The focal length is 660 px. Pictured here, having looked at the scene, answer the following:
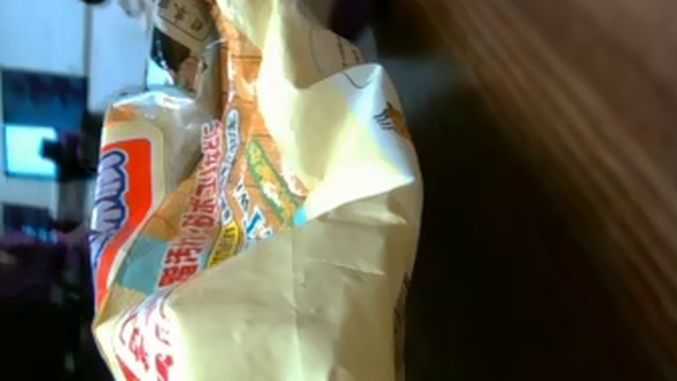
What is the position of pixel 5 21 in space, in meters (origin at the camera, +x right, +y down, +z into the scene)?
(-1.738, -0.886, 3.286)

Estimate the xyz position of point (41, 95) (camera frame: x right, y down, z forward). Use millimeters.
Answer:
(-1630, -522, 3463)

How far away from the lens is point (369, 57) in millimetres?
234

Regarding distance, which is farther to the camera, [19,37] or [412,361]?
[19,37]

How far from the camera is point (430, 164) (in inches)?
7.34

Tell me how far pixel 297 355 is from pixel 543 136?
8.4 cm

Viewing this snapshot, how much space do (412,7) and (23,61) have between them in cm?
369.0

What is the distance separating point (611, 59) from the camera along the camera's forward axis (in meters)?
0.13

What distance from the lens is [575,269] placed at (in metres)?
0.13

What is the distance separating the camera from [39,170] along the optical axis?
3613 millimetres

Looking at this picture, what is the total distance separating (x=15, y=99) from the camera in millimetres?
3444

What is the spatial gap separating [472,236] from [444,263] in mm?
14

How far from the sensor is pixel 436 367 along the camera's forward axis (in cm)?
17.2

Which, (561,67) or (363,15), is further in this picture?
(363,15)

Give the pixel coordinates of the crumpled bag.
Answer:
(256, 252)

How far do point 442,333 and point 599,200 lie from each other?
60mm

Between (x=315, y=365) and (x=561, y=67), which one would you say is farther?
(x=561, y=67)

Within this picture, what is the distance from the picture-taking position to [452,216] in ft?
0.57
